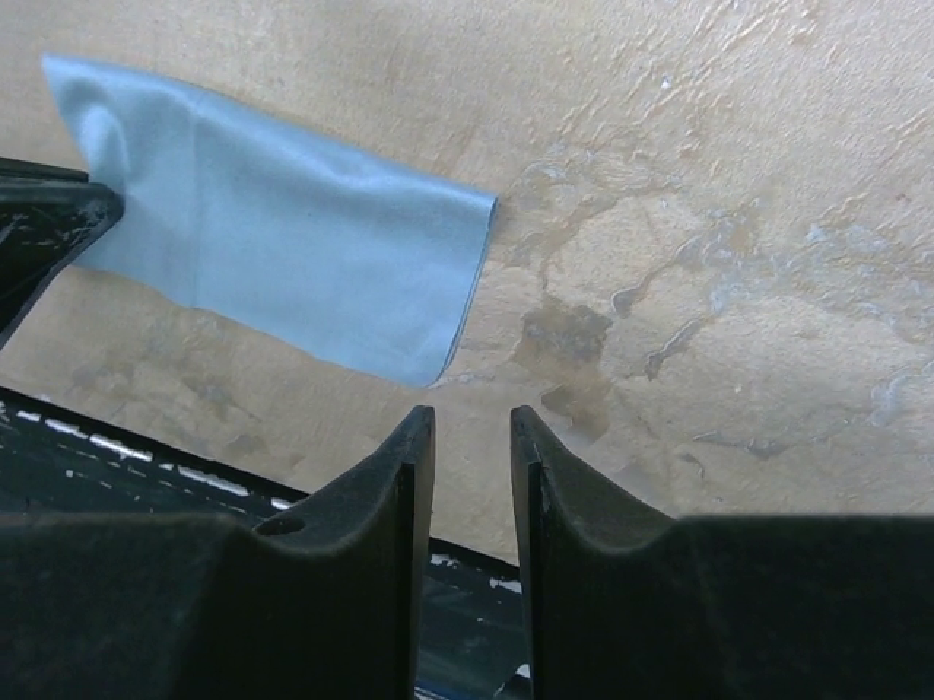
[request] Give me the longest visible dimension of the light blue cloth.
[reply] The span of the light blue cloth along its longest direction is 12.9 cm.
